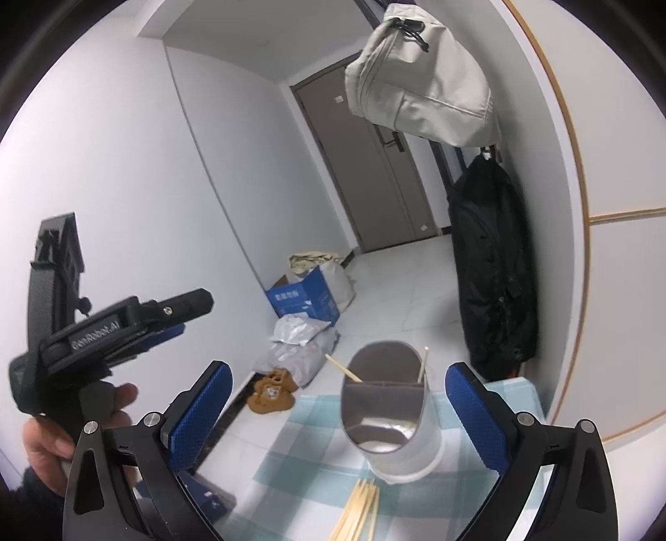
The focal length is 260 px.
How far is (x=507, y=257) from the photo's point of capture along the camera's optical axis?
35.7cm

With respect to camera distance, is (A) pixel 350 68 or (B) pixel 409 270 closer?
(A) pixel 350 68

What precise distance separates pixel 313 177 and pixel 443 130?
2.25 m

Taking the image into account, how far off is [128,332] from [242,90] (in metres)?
2.33

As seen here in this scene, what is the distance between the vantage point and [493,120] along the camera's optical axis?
0.794ft

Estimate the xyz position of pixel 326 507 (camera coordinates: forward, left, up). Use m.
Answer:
(0.271, 0.020, -0.317)

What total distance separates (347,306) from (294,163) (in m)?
1.36

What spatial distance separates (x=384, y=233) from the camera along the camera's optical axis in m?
2.63

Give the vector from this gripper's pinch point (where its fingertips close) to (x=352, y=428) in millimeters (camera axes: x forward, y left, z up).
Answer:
(150, -13, -134)

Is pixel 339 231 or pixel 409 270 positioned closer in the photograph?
pixel 409 270

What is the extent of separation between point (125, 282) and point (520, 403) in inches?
50.81

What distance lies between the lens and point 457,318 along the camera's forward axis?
1.20 m

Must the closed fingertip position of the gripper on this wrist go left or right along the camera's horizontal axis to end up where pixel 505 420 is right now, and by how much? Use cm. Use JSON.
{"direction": "right", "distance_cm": 5.3}

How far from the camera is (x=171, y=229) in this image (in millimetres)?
1022

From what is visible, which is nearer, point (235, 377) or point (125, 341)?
point (125, 341)

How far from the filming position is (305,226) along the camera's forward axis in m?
2.08

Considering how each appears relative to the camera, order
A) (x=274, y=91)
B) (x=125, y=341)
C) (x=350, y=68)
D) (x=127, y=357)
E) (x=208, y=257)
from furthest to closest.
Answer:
(x=274, y=91) > (x=208, y=257) > (x=350, y=68) > (x=127, y=357) > (x=125, y=341)

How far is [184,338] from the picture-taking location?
101.1 centimetres

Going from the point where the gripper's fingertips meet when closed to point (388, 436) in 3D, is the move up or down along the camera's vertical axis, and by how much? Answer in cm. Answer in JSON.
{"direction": "down", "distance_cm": 13.3}

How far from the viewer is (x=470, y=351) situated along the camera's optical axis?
1.704 ft

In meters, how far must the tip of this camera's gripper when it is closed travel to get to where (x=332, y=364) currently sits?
1.21

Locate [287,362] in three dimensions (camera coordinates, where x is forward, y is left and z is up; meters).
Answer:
(1.220, 0.262, -0.368)

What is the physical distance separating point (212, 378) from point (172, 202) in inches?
51.91

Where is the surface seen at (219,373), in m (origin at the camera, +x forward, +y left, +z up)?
(0.093, 0.050, -0.035)

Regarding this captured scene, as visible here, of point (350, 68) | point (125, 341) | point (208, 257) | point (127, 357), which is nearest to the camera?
point (125, 341)

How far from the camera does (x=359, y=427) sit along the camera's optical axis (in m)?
0.28

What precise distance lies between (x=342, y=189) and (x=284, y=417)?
2216mm
